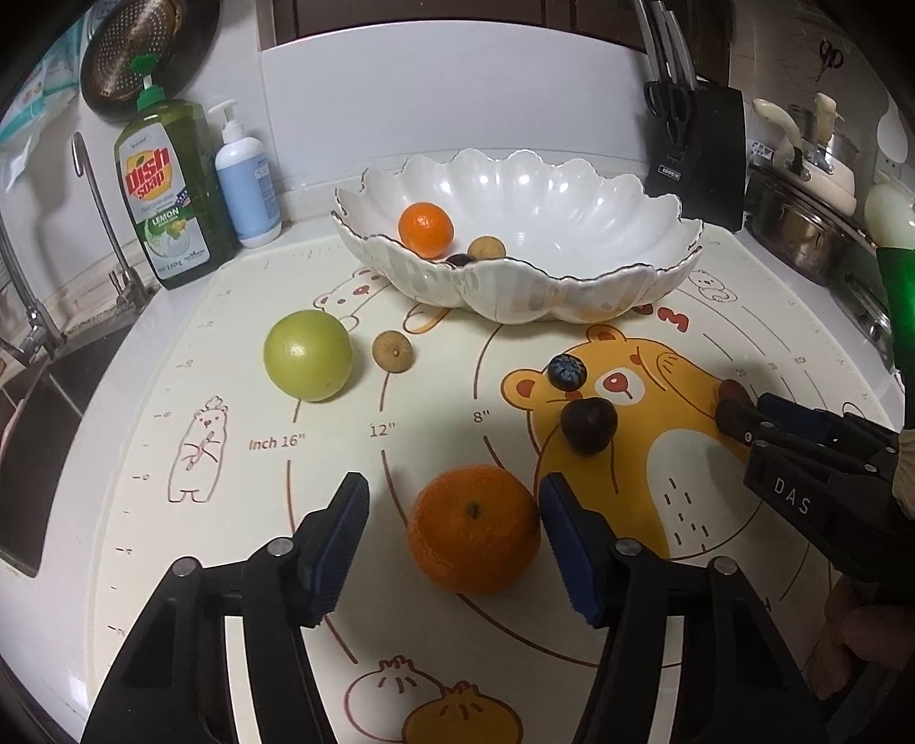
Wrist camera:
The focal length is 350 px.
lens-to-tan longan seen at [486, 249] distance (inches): 9.4
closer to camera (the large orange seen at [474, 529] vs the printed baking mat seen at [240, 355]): large orange
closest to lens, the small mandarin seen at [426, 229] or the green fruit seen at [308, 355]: green fruit
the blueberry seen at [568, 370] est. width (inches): 0.8
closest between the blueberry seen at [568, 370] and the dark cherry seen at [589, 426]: dark cherry
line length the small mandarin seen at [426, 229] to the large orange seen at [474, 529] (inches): 8.5
